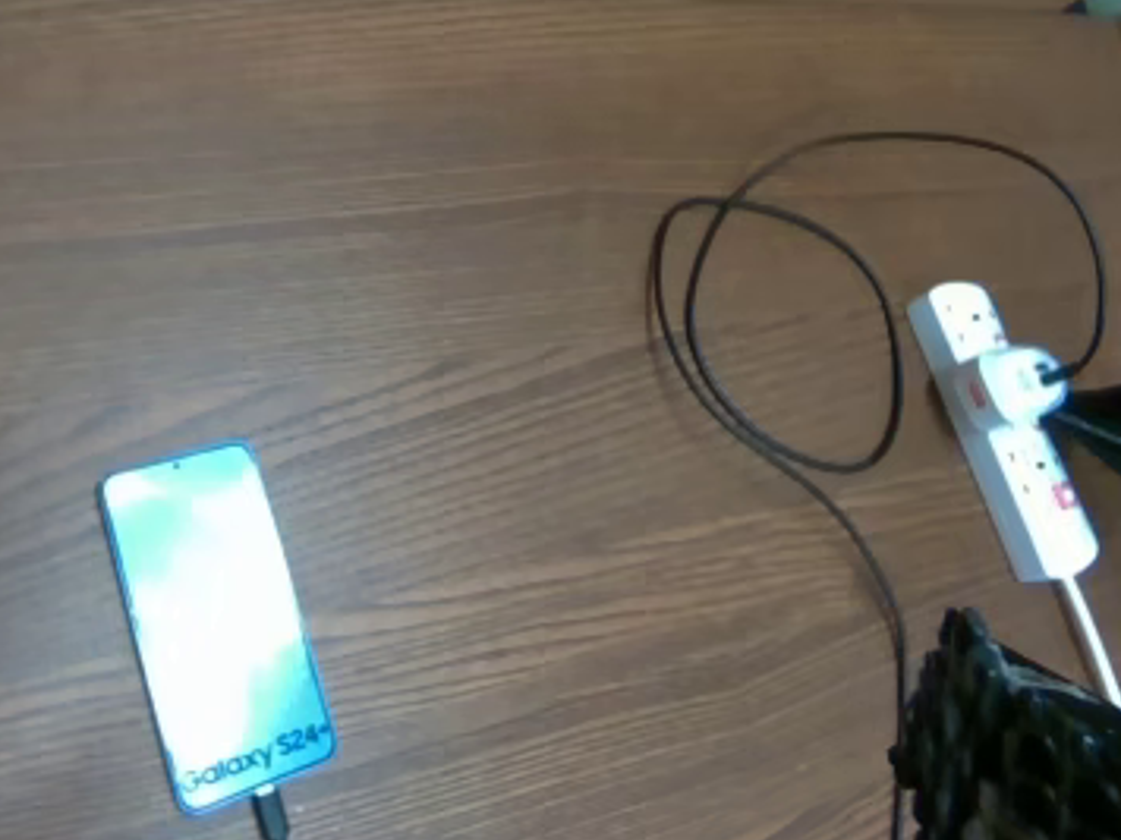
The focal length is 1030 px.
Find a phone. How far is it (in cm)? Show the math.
Location: (215, 621)
Opposite edges: (168, 462), (261, 785)
Span in the image = √((261 − 168)² + (785 − 462)²) = 336 px
Physical span ≈ 15.5 cm
Distance = focal length × physical span ÷ span in the image = 1030 × 15.5 ÷ 336 = 47.5 cm
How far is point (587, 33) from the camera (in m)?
0.72
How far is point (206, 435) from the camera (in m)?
0.52
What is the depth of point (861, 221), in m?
0.75
